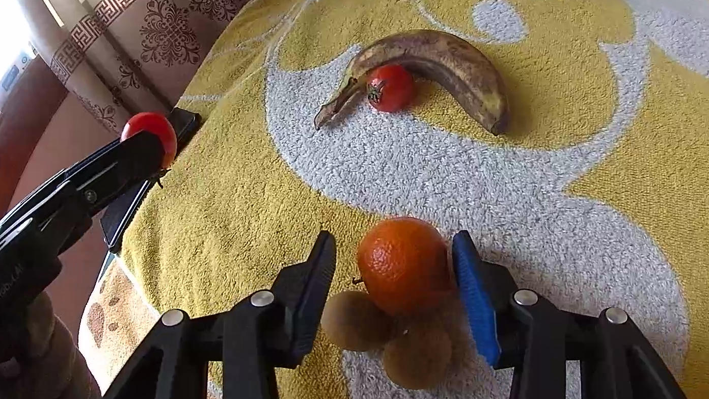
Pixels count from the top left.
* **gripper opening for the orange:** 3.4 centimeters
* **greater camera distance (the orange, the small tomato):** the small tomato
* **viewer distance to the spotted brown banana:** 17.4 centimeters
